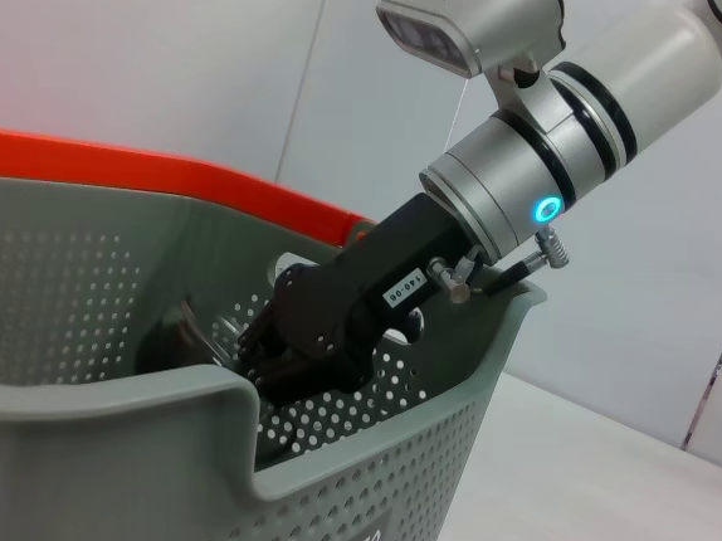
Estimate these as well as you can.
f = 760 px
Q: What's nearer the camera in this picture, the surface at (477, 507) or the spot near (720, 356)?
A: the surface at (477, 507)
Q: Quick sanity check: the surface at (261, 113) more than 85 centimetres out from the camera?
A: no
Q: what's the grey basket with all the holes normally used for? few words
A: holding and carrying items
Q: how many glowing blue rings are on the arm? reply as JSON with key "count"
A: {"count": 1}
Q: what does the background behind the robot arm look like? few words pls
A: plain pale wall panels
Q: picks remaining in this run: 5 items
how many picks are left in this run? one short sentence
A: There are 5 items left to pick.
